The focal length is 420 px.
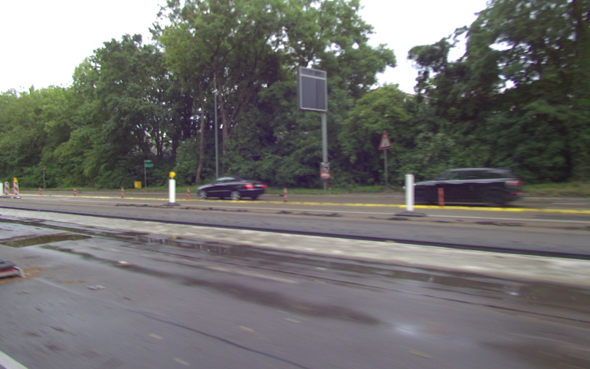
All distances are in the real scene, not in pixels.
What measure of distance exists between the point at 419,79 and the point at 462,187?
11820 millimetres

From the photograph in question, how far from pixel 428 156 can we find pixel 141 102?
24.9 meters

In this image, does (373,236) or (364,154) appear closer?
(373,236)

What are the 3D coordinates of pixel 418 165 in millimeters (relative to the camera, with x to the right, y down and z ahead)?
(6800, -1054, 24530)

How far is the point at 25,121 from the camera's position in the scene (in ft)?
183

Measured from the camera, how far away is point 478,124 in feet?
84.9

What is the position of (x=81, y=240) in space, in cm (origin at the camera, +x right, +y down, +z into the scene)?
(-518, 134, 985)

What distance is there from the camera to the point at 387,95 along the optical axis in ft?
86.5

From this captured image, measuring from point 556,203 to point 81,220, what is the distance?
17695mm

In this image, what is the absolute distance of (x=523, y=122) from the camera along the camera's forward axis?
24816 mm

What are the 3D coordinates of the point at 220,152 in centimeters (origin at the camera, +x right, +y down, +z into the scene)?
(-695, -289, 3877)

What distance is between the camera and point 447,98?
2582 centimetres

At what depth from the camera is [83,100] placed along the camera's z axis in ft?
182

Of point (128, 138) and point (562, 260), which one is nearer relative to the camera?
point (562, 260)

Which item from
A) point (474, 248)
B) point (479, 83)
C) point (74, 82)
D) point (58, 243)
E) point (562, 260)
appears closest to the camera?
point (562, 260)

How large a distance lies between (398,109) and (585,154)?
29.9 feet

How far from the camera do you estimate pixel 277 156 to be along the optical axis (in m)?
29.6

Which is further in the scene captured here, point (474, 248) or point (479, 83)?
point (479, 83)

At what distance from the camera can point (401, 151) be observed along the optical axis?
84.0 ft

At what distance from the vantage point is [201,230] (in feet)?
38.2

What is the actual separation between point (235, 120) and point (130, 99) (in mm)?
9596

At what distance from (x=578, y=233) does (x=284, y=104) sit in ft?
75.6

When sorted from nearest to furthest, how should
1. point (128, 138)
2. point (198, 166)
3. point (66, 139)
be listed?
point (198, 166)
point (128, 138)
point (66, 139)
